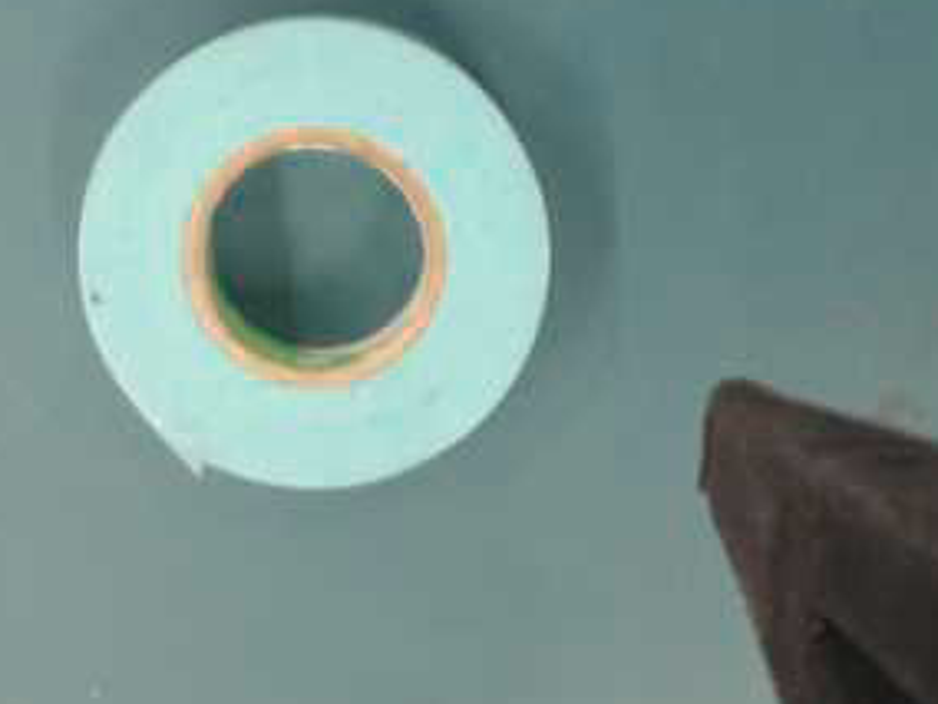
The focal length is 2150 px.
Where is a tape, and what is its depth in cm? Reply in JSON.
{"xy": [272, 411], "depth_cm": 24.3}
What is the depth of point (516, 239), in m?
0.238
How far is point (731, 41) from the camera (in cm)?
24.6
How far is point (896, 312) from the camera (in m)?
0.251
